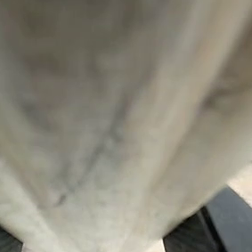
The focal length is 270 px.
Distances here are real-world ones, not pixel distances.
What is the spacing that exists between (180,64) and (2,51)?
0.091 ft

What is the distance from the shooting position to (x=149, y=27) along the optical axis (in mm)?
40

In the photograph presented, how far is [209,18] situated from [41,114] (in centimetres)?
3.1

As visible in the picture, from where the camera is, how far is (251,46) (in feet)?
0.147

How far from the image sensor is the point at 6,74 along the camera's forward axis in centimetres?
4.1

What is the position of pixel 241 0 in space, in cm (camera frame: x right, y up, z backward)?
(1.6, 1.8, -4.0)

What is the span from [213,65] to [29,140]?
0.036 metres

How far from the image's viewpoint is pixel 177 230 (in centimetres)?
7.4

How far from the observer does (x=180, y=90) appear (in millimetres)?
48

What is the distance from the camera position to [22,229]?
0.068m

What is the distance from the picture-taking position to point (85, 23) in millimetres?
38

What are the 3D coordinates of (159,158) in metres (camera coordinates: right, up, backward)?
(0.007, -0.007, -0.059)

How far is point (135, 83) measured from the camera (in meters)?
0.045

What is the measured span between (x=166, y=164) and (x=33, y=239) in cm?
4.4
